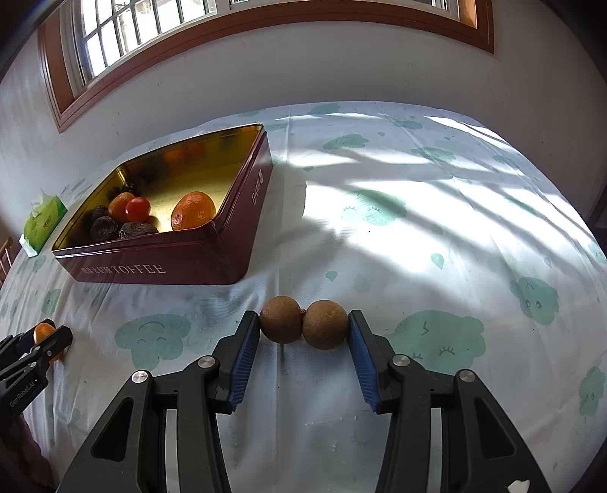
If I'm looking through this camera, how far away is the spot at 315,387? 105 millimeters
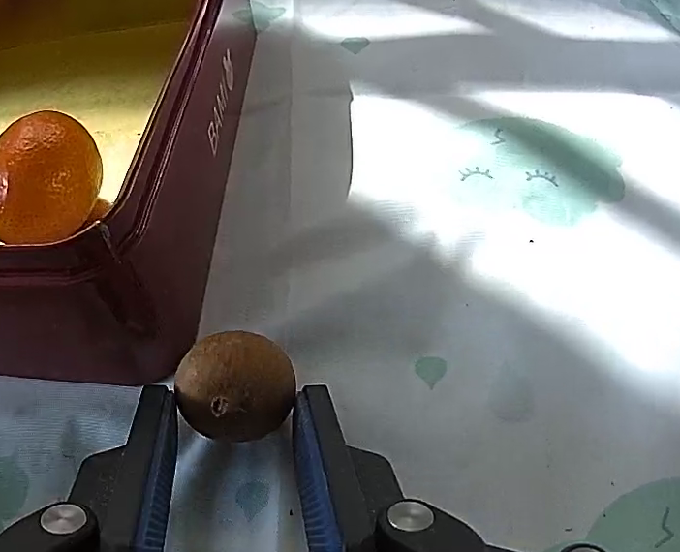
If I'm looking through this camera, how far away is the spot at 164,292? 126 millimeters
